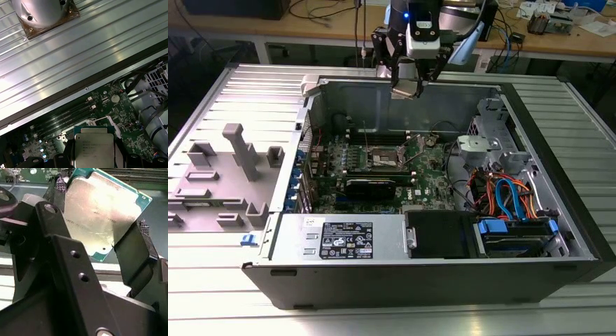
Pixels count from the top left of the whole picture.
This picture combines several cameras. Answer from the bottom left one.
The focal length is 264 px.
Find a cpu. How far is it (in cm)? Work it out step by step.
Pixel: (108, 208)
Opposite edges: (65, 197), (126, 231)
Apparent size = √((126 - 65)² + (231 - 197)²) = 70 px
Actual size ≈ 4.2 cm
Depth = focal length × actual size / apparent size = 264 × 4.2 / 70 = 15.8 cm
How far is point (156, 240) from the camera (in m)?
0.26
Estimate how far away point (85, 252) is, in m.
0.09
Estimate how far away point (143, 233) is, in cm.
14.4
